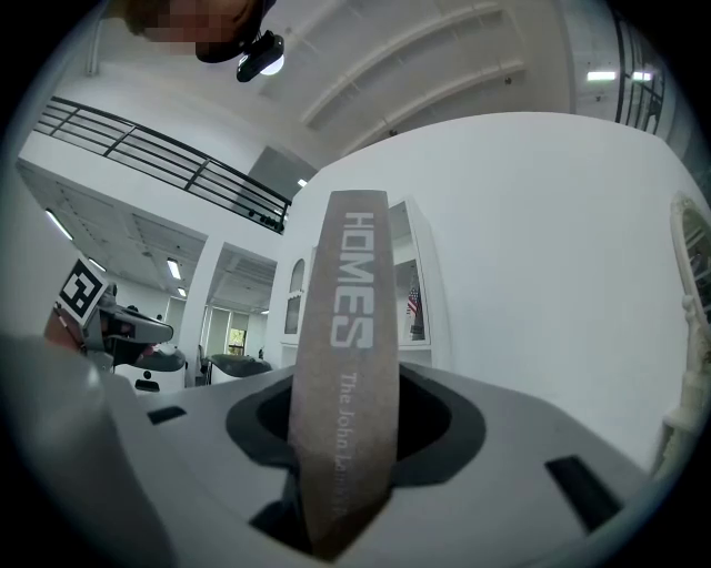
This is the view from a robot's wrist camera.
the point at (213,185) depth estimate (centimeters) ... 205.6
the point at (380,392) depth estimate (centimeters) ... 7.1
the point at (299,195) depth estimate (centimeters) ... 257.7
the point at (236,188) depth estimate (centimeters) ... 230.8
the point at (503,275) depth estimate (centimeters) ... 56.2
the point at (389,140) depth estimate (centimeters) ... 137.8
